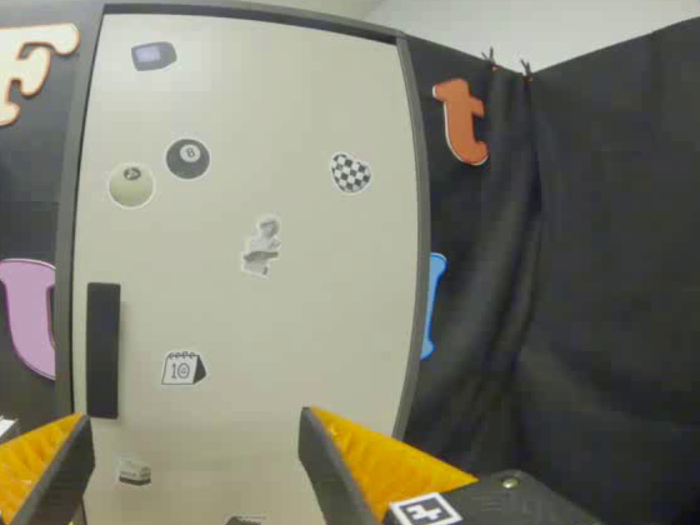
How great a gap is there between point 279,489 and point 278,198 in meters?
0.360

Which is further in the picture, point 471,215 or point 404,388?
point 471,215

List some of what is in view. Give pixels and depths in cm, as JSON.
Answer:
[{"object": "tall cabinet", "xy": [254, 291], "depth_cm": 37.0}, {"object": "cabinet door", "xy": [268, 391], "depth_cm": 37.8}, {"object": "dark upright handle", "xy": [103, 349], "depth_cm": 30.2}]

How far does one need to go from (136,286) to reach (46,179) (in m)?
0.543

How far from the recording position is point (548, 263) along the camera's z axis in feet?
3.707

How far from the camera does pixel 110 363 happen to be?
305 mm

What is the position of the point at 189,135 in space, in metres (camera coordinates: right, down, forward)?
(-0.143, -0.138, 0.345)

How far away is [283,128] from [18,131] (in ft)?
2.141

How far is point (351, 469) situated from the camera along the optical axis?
0.106 meters

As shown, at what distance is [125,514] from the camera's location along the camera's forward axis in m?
0.319

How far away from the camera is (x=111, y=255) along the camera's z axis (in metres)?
0.315

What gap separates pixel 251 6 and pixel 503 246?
3.103 feet

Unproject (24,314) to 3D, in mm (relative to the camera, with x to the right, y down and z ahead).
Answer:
(-608, 122, 595)

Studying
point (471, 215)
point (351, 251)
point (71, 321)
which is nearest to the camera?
point (71, 321)

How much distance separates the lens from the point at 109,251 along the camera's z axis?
0.314m

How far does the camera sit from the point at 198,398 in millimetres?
350

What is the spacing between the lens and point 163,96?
1.098ft

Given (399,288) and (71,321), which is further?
(399,288)
